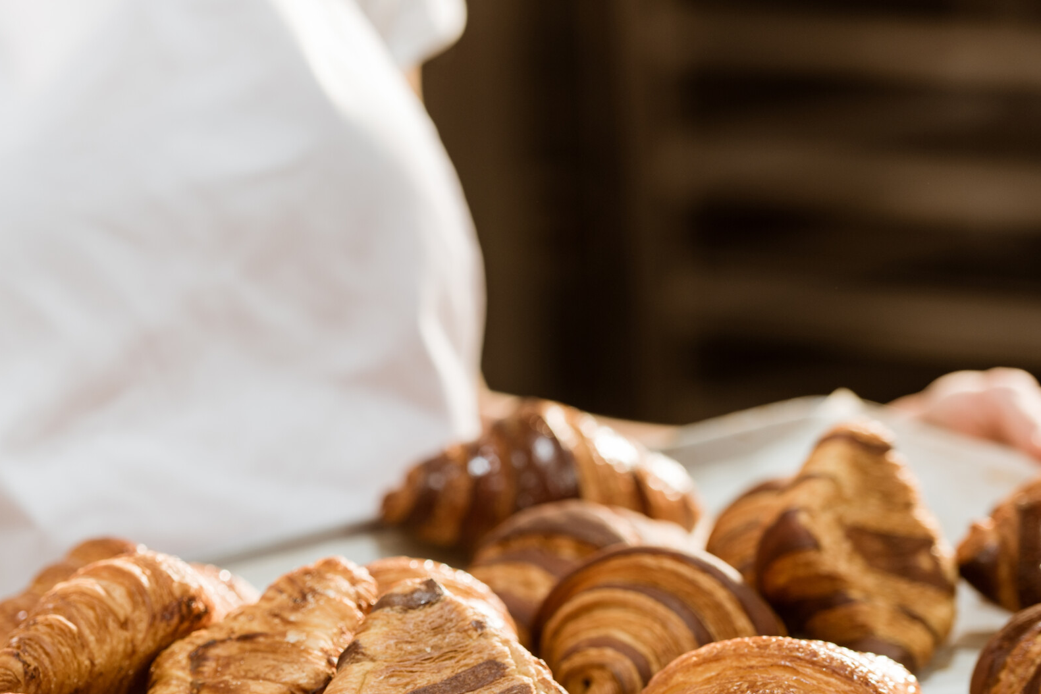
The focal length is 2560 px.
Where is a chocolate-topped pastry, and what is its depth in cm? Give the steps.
Location: (537, 476)
Endpoints: (386, 496), (679, 466)
Apparent size = √((679 - 386)² + (496 - 466)²) = 295 px
True size ≈ 14.7 cm
Depth = focal length × true size / apparent size = 2560 × 14.7 / 295 = 127.6 cm
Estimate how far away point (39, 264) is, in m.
1.36
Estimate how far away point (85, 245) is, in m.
1.37
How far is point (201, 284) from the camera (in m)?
1.41
